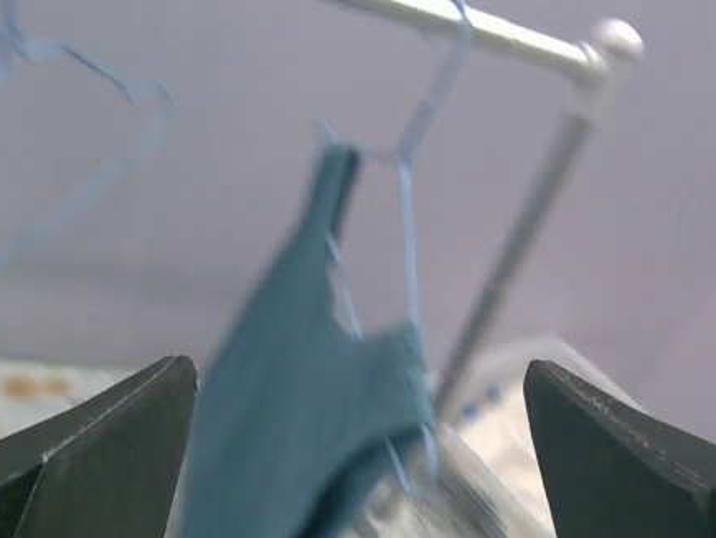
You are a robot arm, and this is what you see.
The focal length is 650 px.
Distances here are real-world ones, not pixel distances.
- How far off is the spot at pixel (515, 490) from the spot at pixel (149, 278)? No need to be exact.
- The straight-line distance between the spot at pixel (149, 278) and the spot at pixel (515, 490) is 51 centimetres.
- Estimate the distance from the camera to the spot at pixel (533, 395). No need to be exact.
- From where the picture was taken, the spot at pixel (533, 395) is about 15 centimetres away.
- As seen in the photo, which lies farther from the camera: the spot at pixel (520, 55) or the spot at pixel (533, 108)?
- In terms of distance to the camera, between the spot at pixel (520, 55) and the spot at pixel (533, 108) the larger belongs to the spot at pixel (533, 108).
